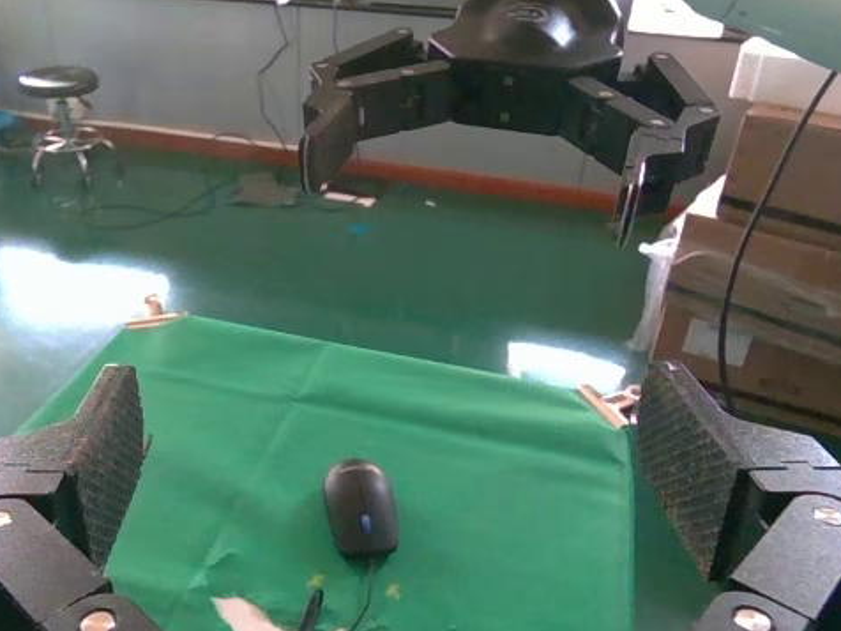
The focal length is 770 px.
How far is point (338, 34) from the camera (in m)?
3.40
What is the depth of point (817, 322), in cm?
216.0
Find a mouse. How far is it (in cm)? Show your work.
Pixel: (356, 486)
Edges: (350, 458), (372, 558)
Span in pixels = √((372 - 350)² + (558 - 458)²) = 102 px
Actual span ≈ 9.5 cm
Distance = focal length · actual span / span in pixels = 770 · 9.5 / 102 = 71.7 cm
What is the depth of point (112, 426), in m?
0.14
